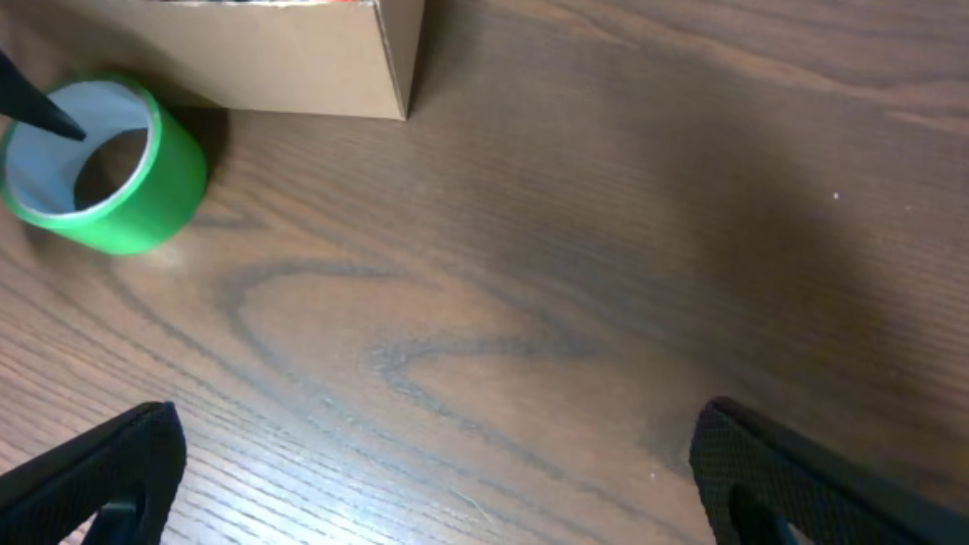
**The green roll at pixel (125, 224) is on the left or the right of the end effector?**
left

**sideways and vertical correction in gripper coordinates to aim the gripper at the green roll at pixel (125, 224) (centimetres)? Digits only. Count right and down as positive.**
-16.0, 3.3

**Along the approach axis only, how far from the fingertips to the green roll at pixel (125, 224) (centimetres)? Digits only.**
18.1

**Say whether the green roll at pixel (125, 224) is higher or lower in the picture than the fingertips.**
higher

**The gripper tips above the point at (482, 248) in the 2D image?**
no

